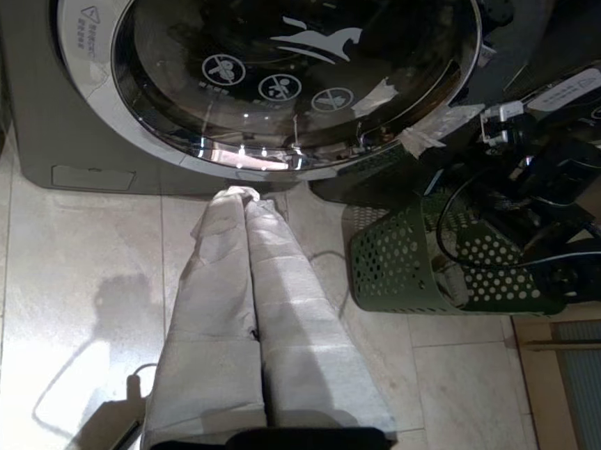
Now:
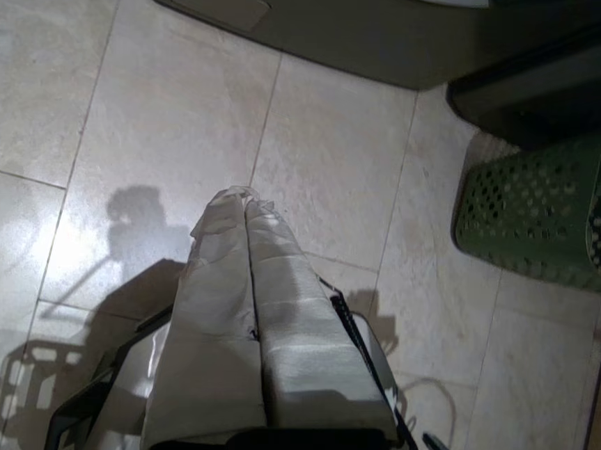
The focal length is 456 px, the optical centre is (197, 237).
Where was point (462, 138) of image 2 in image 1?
[335, 216]
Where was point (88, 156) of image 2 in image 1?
[13, 334]
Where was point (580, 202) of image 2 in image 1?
[423, 256]
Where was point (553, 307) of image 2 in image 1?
[462, 332]
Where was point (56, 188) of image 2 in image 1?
out of view
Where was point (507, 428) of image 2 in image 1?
out of view
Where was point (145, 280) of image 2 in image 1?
[92, 431]
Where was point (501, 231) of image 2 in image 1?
[384, 289]
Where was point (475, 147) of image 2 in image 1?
[348, 220]
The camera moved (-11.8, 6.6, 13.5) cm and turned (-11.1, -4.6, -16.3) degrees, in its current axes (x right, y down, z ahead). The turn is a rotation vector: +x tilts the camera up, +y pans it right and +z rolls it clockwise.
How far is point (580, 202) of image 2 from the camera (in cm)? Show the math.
Same point in image 1: (423, 256)
Lens distortion: too large to triangulate
Depth by eye ≈ 76.2 cm
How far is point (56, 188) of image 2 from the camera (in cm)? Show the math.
Same point in image 1: out of view, so can't triangulate
Depth by eye ≈ 85.1 cm
